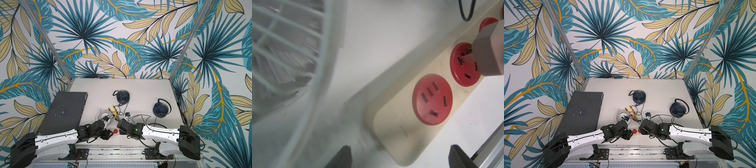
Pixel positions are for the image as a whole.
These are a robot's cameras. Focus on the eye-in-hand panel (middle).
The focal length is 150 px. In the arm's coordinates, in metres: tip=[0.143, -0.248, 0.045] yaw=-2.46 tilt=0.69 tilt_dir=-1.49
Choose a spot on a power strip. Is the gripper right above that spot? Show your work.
Power strip: pixel (394, 125)
Where the gripper would land: (394, 145)
Gap right in the image ≈ 0.001 m
Gap up in the image ≈ 0.012 m
Image right, in the arm's axes = (cos(yaw), sin(yaw)) = (cos(-2.46), sin(-2.46)) = (-0.777, -0.630)
Image up, in the arm's axes = (-sin(yaw), cos(yaw)) = (0.630, -0.777)
Move = gap right × image right + gap up × image up = 0.001 × (-0.777, -0.630) + 0.012 × (0.630, -0.777) = (0.007, -0.010) m
Target = tip + move = (0.143, -0.248) + (0.007, -0.010) = (0.150, -0.258) m
Distance to move = √(0.007² + (-0.010)²) = 0.012 m
Lined up (within 0.02 m)? 0.012 < 0.02, so yes
